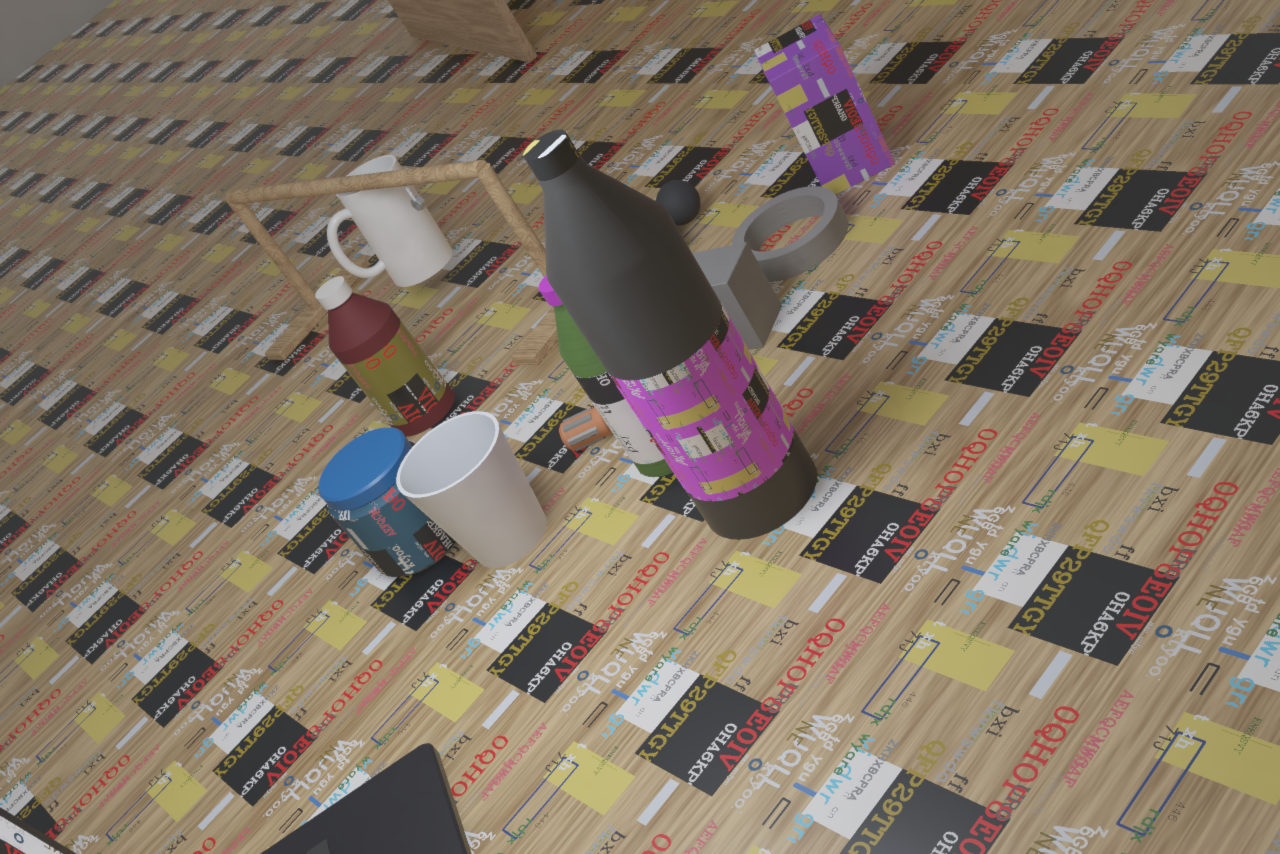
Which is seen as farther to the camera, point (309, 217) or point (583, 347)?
point (309, 217)

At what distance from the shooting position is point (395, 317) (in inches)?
52.84

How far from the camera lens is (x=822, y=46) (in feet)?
4.139

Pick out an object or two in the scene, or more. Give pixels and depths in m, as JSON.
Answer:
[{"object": "box", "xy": [824, 105], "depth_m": 1.280}, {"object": "ball", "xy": [680, 201], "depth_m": 1.395}]

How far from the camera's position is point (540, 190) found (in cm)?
164.5

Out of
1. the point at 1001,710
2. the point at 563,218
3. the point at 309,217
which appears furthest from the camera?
the point at 309,217

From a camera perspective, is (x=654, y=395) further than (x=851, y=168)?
No

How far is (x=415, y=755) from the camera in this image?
1.026m

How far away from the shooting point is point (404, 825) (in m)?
0.980

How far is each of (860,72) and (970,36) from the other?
114mm

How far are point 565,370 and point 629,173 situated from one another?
0.322 m

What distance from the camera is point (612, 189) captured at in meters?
0.916

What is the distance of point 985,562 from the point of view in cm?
91.8

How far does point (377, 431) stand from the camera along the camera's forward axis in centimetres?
121.3

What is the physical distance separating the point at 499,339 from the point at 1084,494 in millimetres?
671

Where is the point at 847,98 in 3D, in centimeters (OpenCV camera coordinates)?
(17.7, -28.1, 127.8)

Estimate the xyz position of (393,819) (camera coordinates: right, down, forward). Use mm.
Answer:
(-163, 260, 989)

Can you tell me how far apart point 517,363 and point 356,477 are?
25.1 cm
